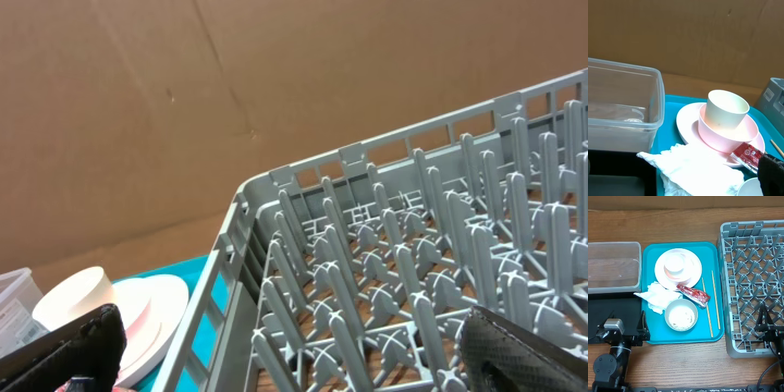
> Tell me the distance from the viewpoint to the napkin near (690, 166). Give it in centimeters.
24.3 cm.
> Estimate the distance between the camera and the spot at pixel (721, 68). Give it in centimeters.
62.8 cm.
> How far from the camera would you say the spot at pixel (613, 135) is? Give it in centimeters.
21.9 cm.
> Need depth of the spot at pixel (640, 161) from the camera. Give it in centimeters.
24.6 cm.
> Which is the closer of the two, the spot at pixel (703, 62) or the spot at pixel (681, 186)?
The spot at pixel (681, 186).
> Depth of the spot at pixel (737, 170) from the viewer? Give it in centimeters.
31.0 cm.
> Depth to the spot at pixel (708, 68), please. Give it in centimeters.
62.1 cm.
